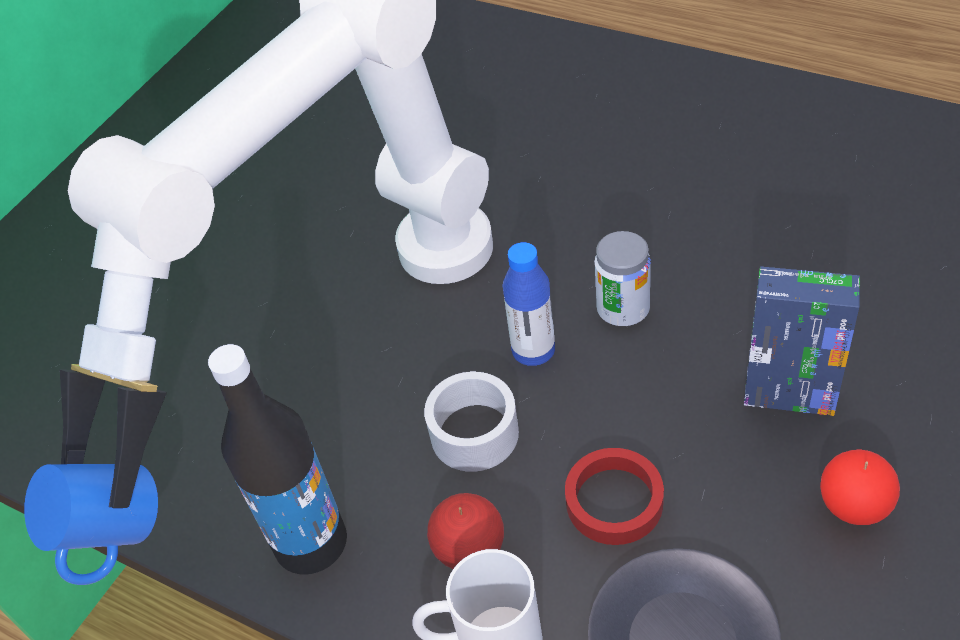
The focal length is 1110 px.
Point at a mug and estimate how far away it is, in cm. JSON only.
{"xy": [86, 514], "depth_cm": 98.5}
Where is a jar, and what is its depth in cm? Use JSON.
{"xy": [622, 278], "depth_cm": 119.7}
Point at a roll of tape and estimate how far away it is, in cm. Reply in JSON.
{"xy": [614, 462], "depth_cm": 113.1}
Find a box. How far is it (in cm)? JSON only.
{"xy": [800, 339], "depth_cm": 107.3}
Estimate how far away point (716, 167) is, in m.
1.41
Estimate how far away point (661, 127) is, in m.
1.47
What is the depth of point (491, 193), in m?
1.43
